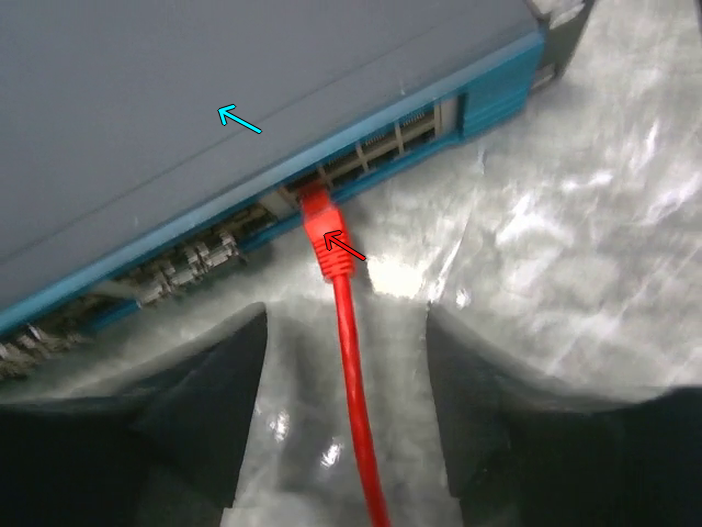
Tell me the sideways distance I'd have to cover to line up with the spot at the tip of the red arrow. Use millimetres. 6 mm left
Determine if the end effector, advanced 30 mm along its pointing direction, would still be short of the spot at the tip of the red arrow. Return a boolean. false
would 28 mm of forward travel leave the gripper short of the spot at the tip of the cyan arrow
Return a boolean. true
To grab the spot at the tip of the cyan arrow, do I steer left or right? left
